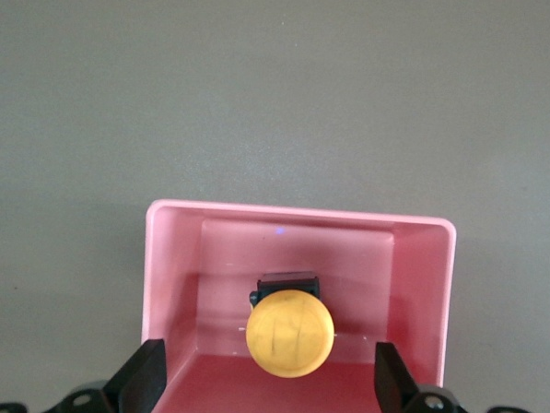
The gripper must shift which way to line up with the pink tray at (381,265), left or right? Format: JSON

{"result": "right"}

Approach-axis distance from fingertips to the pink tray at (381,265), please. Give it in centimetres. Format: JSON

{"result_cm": 7.6}

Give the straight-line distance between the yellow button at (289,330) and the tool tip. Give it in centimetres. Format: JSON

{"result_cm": 1.9}

